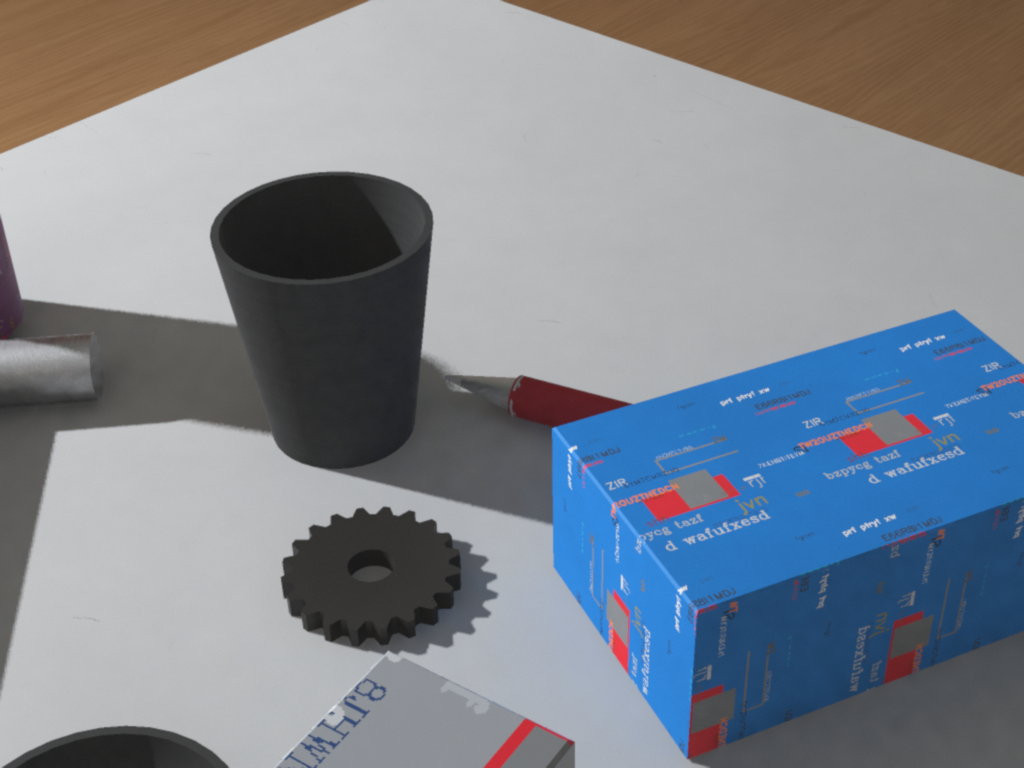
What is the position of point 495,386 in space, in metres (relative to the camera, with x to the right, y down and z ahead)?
(-0.006, 0.001, 0.600)

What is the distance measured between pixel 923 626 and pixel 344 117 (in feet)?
1.502

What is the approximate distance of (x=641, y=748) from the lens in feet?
1.539

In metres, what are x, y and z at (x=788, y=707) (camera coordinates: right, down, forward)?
(0.084, 0.099, 0.472)

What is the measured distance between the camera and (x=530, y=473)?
0.576 m

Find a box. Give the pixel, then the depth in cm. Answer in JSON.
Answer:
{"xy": [800, 526], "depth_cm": 45.6}

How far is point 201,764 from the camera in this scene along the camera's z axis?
44.3 centimetres

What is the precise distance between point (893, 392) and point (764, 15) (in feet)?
8.303

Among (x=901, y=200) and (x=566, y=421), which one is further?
(x=901, y=200)

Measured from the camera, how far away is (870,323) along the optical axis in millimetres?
651

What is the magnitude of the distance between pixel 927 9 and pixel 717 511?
2.670 metres

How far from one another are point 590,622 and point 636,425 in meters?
0.069

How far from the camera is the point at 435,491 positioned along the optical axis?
1.867 feet

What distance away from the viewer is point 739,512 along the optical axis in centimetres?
46.2

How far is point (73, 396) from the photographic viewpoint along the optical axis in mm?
608

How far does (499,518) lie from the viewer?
0.556 metres

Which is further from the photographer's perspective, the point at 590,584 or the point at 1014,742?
the point at 590,584

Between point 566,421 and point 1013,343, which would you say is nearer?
point 566,421
